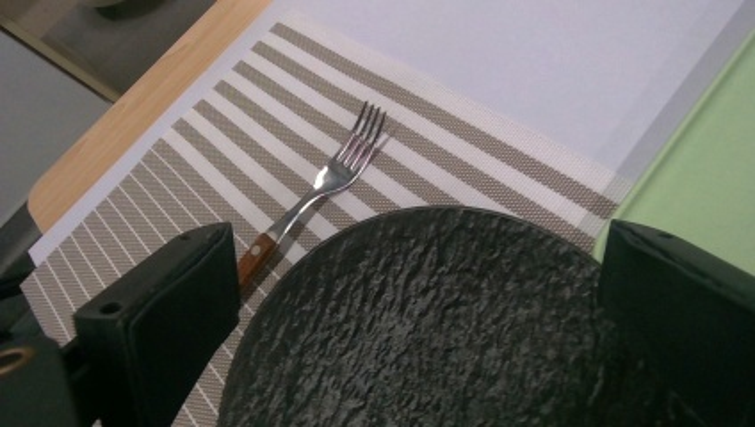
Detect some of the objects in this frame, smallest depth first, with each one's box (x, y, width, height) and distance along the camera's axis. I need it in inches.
1. light green mat: [614, 32, 141, 242], 7.3 in
2. black round plate: [219, 206, 456, 219], 7.4 in
3. fork with wooden handle: [237, 101, 149, 194], 9.9 in
4. striped placemat: [23, 14, 607, 411], 11.0 in

